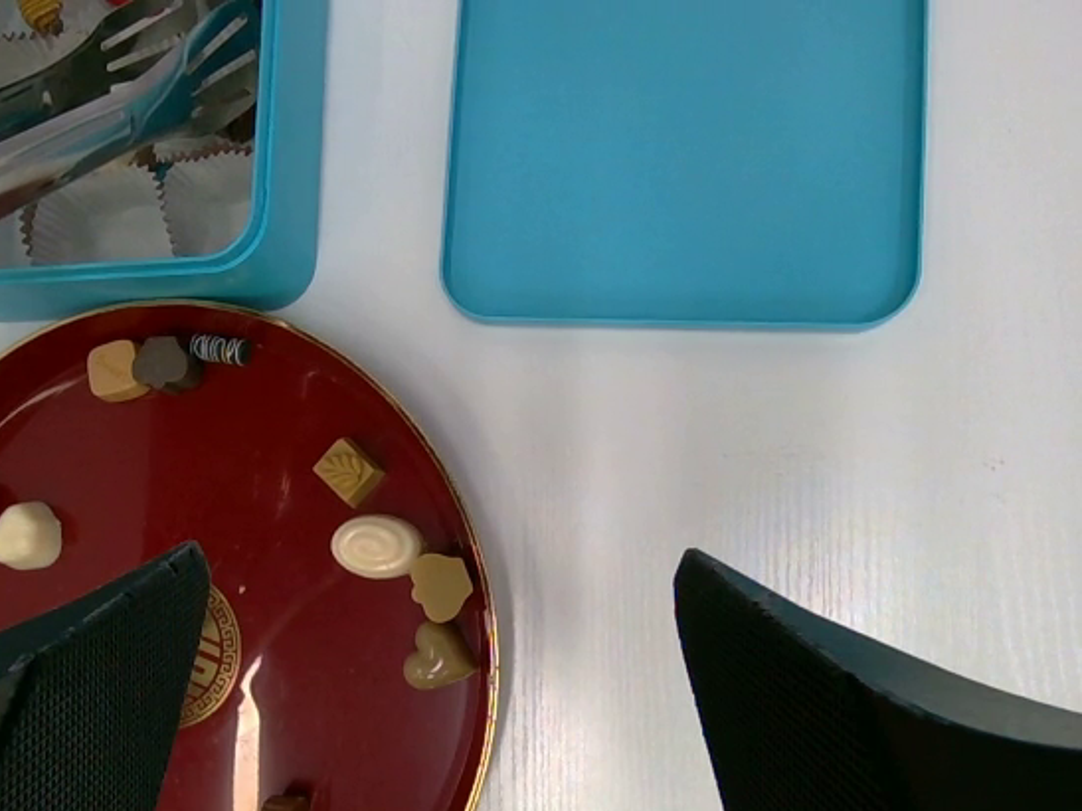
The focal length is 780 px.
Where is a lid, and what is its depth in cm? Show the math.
Location: (675, 163)
Edges: (450, 164), (920, 164)
Apparent size = 920 - 450 = 470 px
Actual size: about 19.0 cm
Depth = focal length * actual size / apparent size = 780 * 19.0 / 470 = 31.5 cm
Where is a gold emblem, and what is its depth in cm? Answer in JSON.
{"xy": [214, 677], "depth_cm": 33.7}
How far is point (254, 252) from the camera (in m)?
0.301
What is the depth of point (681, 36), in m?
0.326
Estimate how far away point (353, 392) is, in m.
0.333
